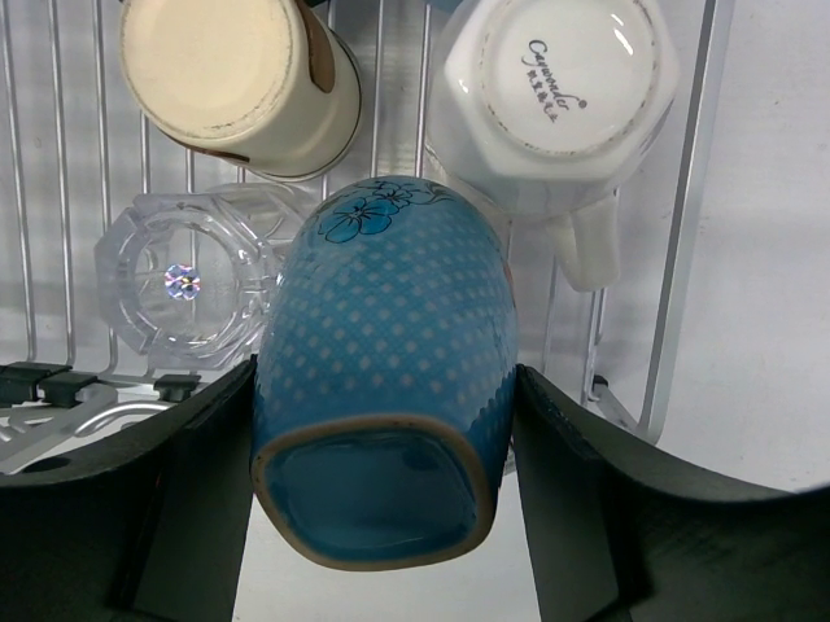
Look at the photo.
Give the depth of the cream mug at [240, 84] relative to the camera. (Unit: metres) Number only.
0.166

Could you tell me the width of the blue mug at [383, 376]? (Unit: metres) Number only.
0.062

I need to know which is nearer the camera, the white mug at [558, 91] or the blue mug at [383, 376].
blue mug

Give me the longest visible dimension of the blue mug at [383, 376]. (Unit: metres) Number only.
0.110

